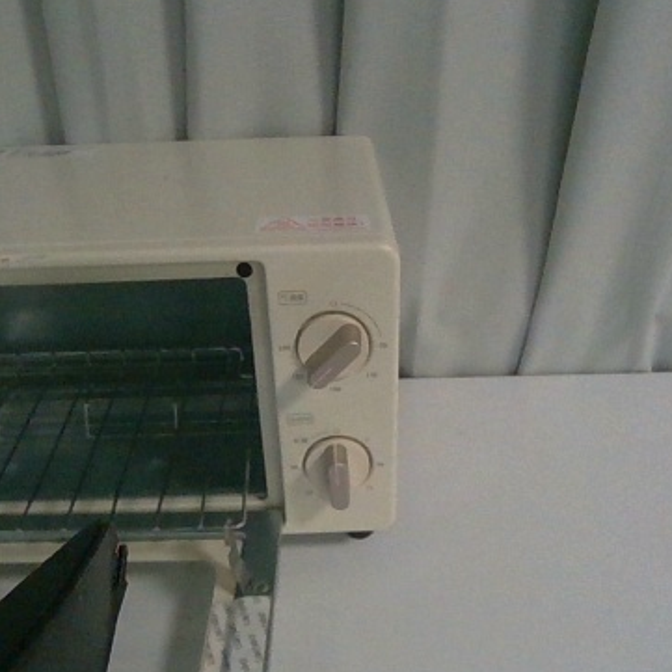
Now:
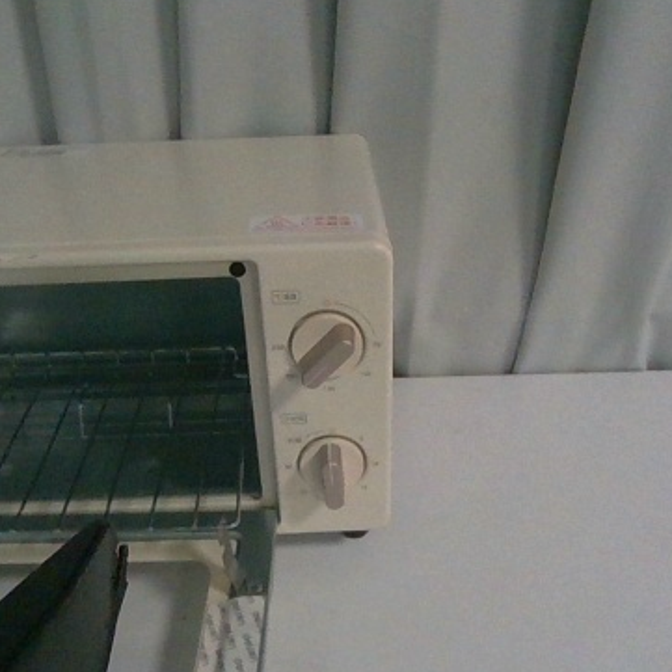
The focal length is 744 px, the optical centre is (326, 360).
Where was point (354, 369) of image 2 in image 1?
[361, 370]
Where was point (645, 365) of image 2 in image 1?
[650, 367]
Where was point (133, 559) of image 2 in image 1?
[137, 559]
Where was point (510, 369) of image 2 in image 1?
[516, 370]
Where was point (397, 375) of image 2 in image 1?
[403, 375]
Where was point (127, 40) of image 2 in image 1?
[134, 40]
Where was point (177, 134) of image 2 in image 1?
[184, 135]
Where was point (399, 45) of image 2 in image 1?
[405, 46]
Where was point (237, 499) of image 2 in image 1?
[242, 500]
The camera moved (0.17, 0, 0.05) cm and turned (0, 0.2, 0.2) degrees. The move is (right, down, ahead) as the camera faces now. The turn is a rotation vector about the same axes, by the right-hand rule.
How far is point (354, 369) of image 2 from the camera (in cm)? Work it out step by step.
Same point in image 1: (361, 370)
Lens distortion: small
With the camera's turn undone = (361, 370) rotated by (0, -0.2, -0.2) degrees = (358, 370)
Parallax in x = 358 - 354 = 4 px, too small to triangulate
Estimated depth ≈ 36.6 cm
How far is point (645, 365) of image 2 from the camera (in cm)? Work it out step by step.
Same point in image 1: (650, 367)
Lens distortion: small
With the camera's turn undone = (650, 367) rotated by (0, -0.2, -0.2) degrees = (647, 366)
Parallax in x = 647 - 645 = 2 px, too small to triangulate
Estimated depth ≈ 61.5 cm
